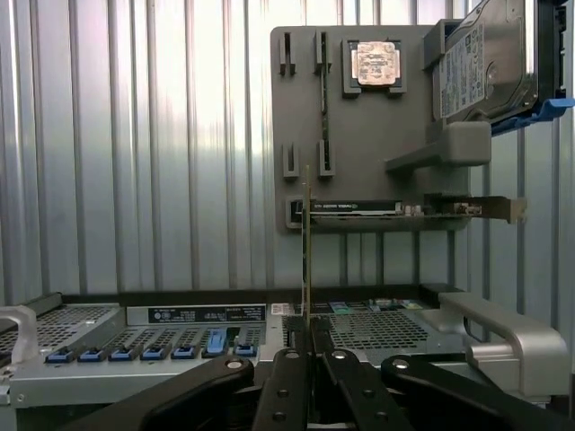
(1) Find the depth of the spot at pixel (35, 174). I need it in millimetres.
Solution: I'd estimate 368 millimetres.
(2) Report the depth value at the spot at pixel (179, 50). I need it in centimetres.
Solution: Somewhere near 37.1 centimetres.
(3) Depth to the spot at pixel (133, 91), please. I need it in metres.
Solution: 0.370 metres from the camera.
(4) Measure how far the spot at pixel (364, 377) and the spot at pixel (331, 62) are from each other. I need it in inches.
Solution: It's about 12.7 inches.
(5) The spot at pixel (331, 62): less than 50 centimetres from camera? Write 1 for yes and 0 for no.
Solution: 1
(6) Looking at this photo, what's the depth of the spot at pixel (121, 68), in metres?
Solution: Depth: 0.369 metres.
